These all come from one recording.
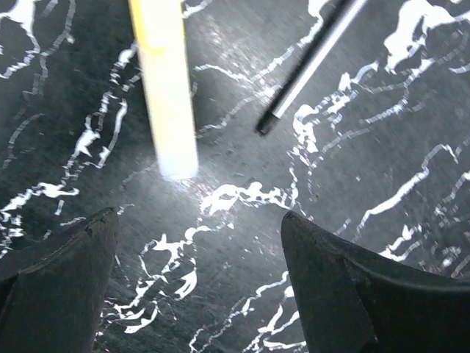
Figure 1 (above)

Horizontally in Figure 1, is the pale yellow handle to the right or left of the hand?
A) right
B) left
B) left
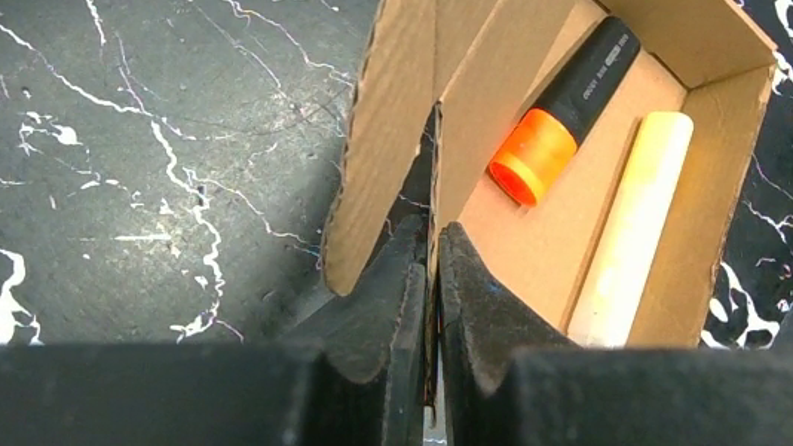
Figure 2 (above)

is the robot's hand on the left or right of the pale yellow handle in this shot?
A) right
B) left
B) left
